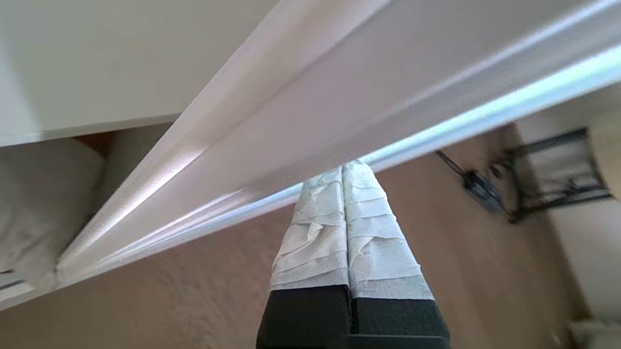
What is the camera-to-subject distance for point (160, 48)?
302 millimetres

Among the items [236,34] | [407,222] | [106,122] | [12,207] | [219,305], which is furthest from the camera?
[407,222]

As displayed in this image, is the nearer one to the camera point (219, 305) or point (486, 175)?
point (219, 305)

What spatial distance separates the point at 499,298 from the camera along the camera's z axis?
1.66m

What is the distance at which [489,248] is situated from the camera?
1.72 metres

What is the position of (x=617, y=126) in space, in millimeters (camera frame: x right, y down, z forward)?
(1218, -190, 1478)

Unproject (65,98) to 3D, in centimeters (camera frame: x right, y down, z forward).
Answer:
(-16.9, -5.3, 24.7)

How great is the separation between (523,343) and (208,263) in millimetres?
1571

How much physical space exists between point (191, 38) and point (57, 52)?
107 mm

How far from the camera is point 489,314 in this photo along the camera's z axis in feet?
5.17

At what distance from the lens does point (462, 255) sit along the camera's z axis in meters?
1.57

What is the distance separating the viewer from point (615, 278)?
6.031 feet

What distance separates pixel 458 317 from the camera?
1.44 meters

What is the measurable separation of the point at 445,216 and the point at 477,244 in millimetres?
247

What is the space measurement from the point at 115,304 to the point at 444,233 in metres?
1.25

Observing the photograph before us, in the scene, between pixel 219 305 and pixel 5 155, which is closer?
pixel 5 155

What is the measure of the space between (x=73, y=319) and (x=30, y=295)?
0.10m

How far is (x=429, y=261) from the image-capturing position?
141.7 cm

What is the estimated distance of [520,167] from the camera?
6.516ft

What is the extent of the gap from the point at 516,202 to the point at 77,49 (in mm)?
2138

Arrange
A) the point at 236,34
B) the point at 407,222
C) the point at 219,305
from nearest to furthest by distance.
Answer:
the point at 236,34 → the point at 219,305 → the point at 407,222

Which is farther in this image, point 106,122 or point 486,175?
point 486,175

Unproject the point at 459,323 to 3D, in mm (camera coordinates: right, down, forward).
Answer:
(581, 583, 1435)
